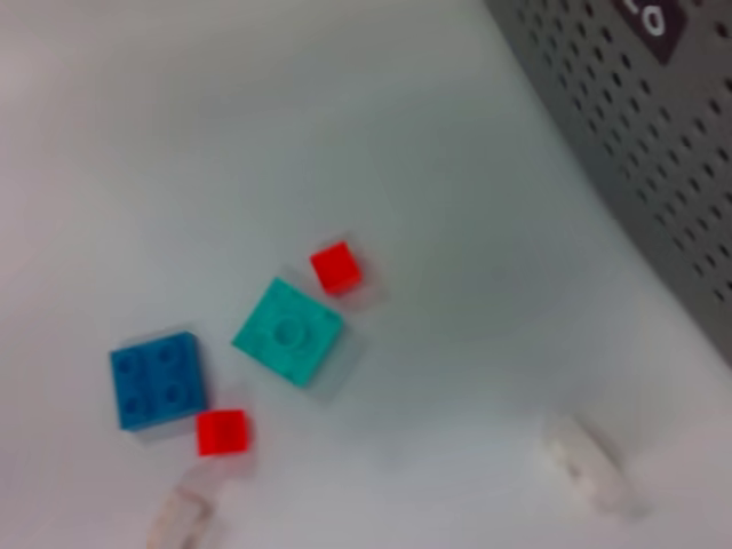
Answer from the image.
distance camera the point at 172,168 ~30.2 cm
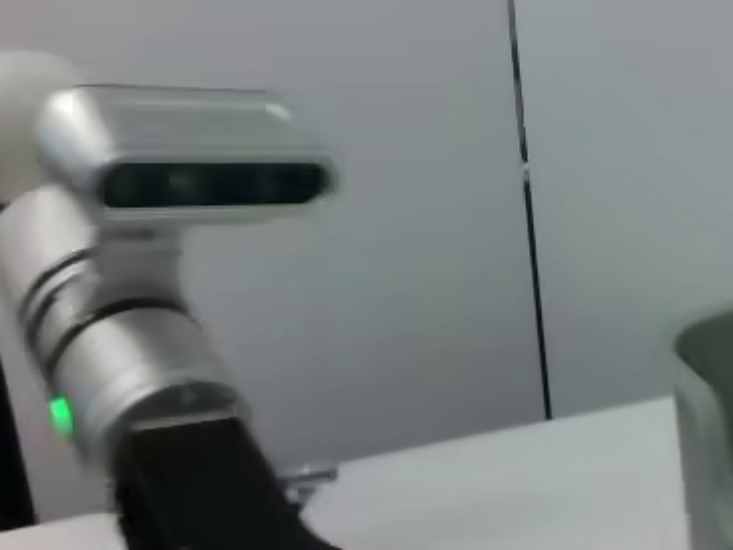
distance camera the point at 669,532 ~65.8 cm
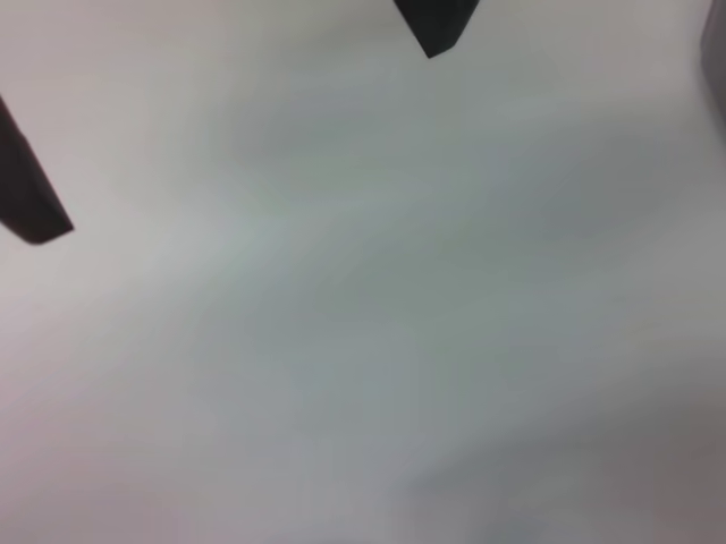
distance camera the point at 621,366 ~23.0 cm
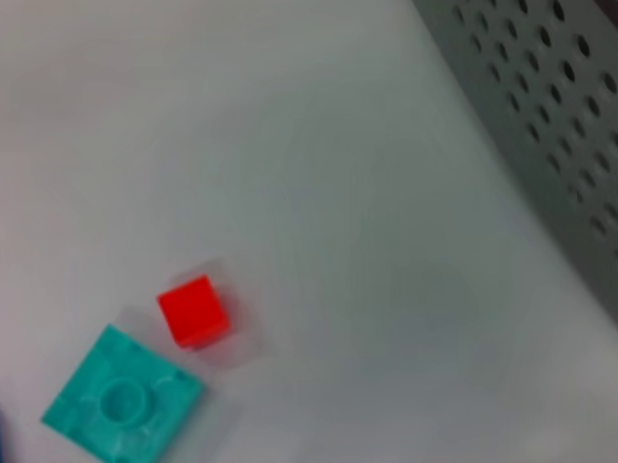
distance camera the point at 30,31 ~26.0 cm
